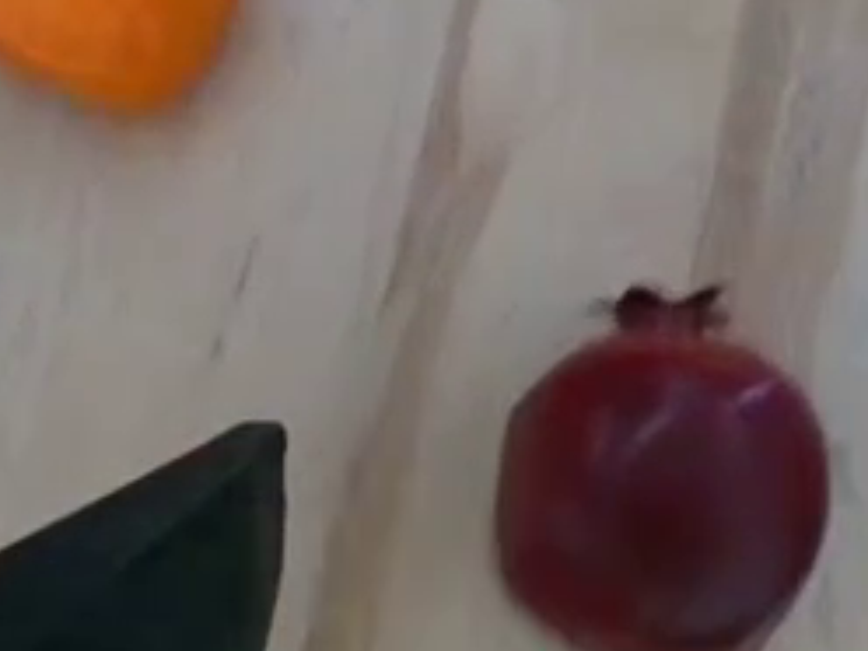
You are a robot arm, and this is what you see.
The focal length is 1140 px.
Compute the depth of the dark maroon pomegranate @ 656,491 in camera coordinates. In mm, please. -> 139 millimeters.
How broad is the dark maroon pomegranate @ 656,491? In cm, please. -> 4.3 centimeters.
